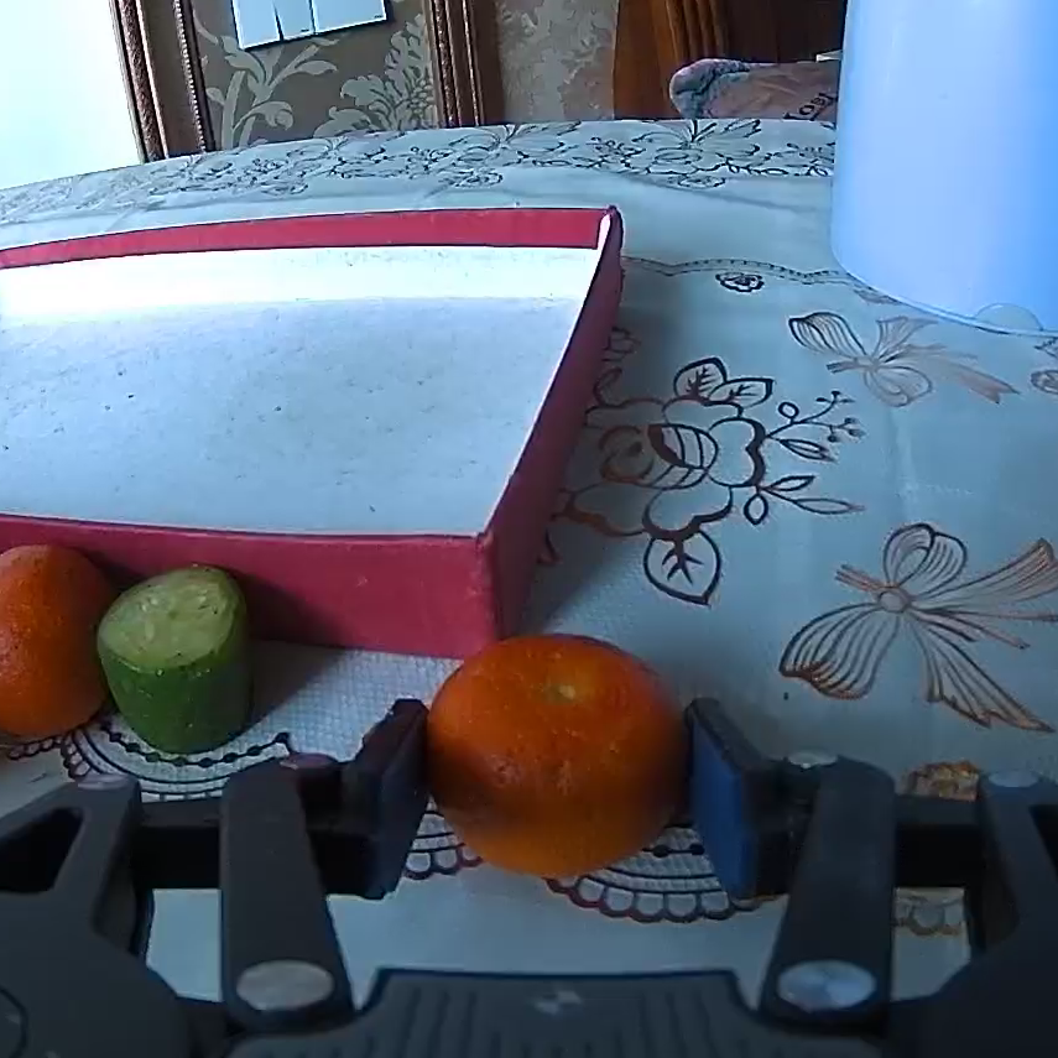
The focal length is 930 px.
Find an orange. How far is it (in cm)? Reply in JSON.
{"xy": [552, 738], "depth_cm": 12.4}
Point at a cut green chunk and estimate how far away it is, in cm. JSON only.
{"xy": [173, 642], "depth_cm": 16.5}
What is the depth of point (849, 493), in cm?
23.0
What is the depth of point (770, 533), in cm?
22.1
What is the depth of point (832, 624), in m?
0.193
